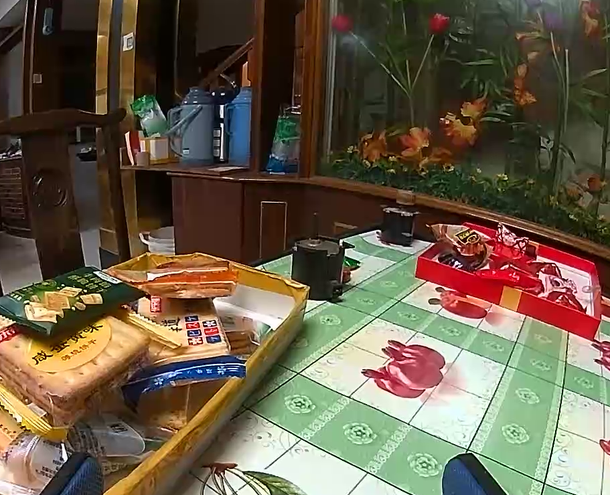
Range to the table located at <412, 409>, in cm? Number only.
27.7
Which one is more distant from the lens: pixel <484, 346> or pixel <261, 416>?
pixel <484, 346>
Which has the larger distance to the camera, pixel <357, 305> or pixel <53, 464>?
pixel <357, 305>
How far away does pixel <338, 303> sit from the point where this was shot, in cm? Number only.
44.7
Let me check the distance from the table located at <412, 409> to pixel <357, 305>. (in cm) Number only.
17.8
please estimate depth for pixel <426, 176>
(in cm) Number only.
141.1
